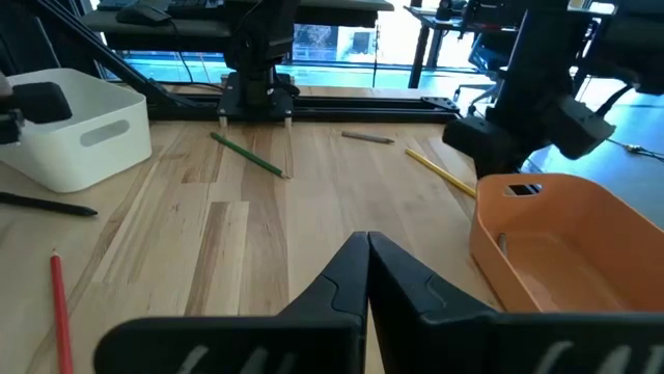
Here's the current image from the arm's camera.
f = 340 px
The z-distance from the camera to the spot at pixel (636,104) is 347 cm.
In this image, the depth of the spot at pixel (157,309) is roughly 28 cm.
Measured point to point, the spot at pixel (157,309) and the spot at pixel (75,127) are 22 cm apart.
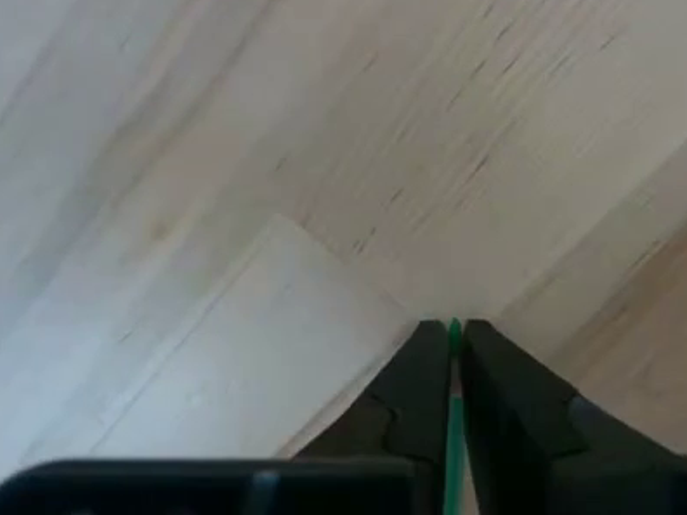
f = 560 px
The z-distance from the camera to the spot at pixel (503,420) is 7 cm.
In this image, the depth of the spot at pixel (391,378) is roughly 8 cm.
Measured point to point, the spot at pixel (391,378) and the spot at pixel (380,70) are 5 cm apart.
